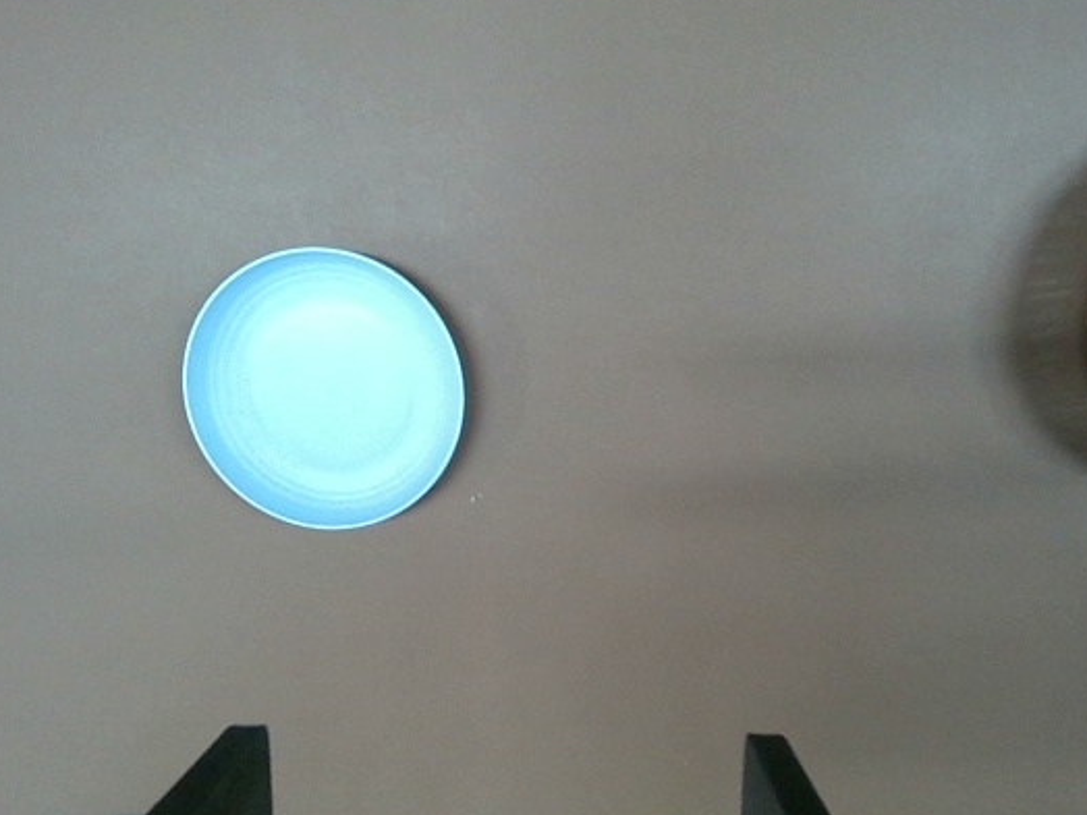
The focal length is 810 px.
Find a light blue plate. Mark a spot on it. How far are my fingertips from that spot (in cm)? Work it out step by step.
Where the fingertips would meet: pixel (507, 779), depth ≈ 16.4 cm
Light blue plate: pixel (324, 378), depth ≈ 58.1 cm
Forward = object depth − fingertip depth = 58.1 − 16.4 = 41.7 cm
Right of the fingertips ≈ -15.9 cm
Down from the fingertips ≈ -13.3 cm
Straight-line distance = √(forward² + right² + down²) = √(41.7² + (-15.9)² + (-13.3)²) = 46.6 cm
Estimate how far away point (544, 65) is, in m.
0.533
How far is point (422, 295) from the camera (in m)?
0.551
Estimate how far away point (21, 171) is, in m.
0.558
